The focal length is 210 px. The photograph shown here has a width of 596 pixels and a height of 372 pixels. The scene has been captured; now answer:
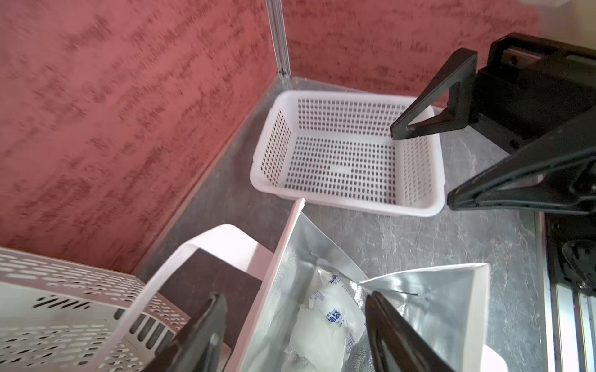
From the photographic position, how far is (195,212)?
502 mm

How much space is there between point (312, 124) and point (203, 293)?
0.440 m

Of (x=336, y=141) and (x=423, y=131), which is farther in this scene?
(x=336, y=141)

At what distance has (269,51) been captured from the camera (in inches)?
26.89

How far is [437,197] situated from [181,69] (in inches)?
21.05

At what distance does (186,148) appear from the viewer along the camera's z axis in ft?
1.651

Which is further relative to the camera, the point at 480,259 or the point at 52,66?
the point at 480,259

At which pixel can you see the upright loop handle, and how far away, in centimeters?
(226, 238), 15.4 centimeters

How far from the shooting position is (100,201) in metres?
0.369

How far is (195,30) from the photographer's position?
16.86 inches

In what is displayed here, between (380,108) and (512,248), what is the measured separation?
36.5 cm

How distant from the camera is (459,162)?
19.44 inches

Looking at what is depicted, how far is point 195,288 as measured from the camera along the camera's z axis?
1.377 feet

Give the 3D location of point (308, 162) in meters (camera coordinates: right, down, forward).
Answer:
(0.032, -0.052, 0.530)

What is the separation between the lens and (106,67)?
318 mm

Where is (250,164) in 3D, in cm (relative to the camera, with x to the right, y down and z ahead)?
(-11.8, -4.9, 55.1)

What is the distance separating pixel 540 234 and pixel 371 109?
1.310 feet

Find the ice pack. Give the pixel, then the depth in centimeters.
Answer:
(322,325), 33.3 centimeters

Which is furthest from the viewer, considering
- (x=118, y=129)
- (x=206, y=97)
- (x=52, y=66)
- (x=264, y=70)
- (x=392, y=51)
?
(x=264, y=70)
